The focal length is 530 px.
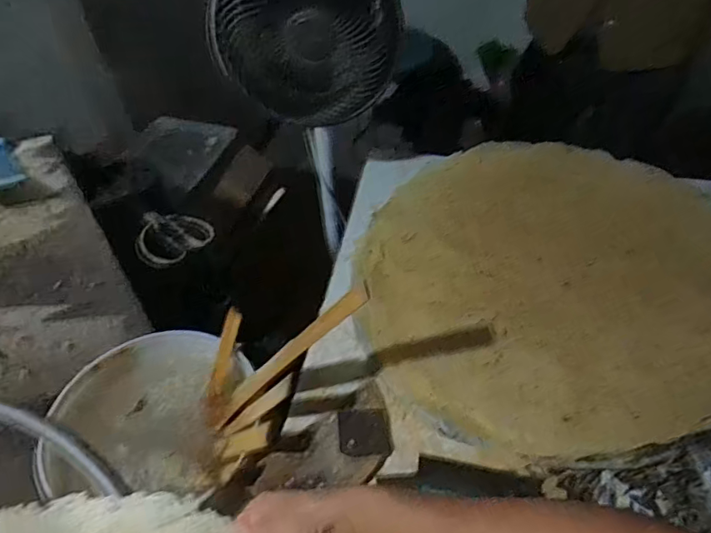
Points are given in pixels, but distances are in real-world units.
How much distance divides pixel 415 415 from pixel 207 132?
0.971 metres

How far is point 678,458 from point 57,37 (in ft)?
4.738

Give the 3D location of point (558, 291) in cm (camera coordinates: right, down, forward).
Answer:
(32.3, 4.0, 82.6)

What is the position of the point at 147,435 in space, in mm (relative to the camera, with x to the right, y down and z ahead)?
(-299, 243, 785)

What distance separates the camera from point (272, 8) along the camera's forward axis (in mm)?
788

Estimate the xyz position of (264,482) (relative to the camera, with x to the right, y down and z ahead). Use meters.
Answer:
(-0.110, 0.263, 0.653)

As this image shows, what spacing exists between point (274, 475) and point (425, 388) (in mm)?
222

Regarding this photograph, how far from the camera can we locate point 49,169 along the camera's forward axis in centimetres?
72.3

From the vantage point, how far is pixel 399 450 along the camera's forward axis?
0.688 m

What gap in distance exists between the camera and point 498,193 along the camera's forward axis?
967 millimetres

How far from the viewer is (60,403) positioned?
76.5 cm

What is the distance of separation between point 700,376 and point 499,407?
28.7 cm

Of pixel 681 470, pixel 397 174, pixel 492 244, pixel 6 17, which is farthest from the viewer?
pixel 6 17

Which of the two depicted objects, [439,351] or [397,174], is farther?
[397,174]

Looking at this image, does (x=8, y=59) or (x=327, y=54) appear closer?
(x=327, y=54)

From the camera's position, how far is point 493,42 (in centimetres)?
192.5

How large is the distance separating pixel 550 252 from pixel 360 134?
1.420m

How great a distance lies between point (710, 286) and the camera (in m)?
0.792

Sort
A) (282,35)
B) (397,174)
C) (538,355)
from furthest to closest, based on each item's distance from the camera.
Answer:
1. (397,174)
2. (282,35)
3. (538,355)

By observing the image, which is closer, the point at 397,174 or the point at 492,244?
the point at 492,244

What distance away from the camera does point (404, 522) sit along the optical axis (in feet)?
1.242

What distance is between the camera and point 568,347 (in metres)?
0.736

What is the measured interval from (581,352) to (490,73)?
5.123ft
